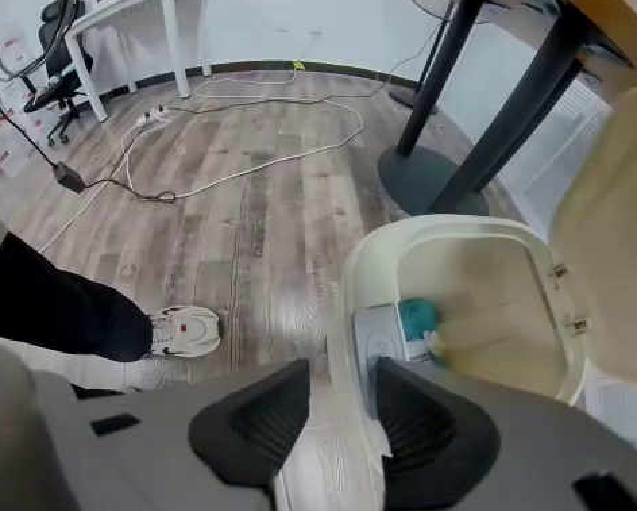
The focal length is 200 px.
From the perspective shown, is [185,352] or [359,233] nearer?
[185,352]

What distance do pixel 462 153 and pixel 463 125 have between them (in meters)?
0.42

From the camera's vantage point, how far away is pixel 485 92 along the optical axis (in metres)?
0.89

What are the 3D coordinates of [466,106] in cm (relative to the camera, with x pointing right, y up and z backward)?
(103.8, 110.6, -106.9)

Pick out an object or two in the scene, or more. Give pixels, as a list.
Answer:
- open trash bin (355, 285)

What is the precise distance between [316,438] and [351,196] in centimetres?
70.6

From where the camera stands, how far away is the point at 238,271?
530mm

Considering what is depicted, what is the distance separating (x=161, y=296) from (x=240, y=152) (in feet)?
1.95

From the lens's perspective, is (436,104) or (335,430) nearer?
(335,430)

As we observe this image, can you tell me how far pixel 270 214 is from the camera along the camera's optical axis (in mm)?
622

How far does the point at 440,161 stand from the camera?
883mm

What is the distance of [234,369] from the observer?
424 millimetres

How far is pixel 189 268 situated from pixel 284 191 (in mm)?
374

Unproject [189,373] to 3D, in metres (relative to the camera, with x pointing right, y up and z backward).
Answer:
(-0.309, -0.272, -0.404)

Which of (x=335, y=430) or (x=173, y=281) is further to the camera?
(x=173, y=281)

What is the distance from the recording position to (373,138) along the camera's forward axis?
2.932 feet

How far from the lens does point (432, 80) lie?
0.57 meters

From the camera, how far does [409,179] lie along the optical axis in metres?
0.77
